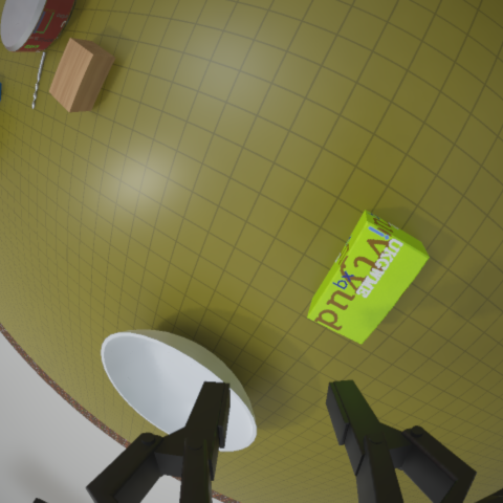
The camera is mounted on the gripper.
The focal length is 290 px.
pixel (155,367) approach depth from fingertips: 12.9 cm
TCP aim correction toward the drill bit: 19.9 cm to the left; 20.0 cm up
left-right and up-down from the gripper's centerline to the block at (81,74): 12.1 cm to the left; 16.7 cm up
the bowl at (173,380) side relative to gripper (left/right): Left
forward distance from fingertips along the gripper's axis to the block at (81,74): 4.8 cm
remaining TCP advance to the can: 4.0 cm
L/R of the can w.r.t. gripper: Left
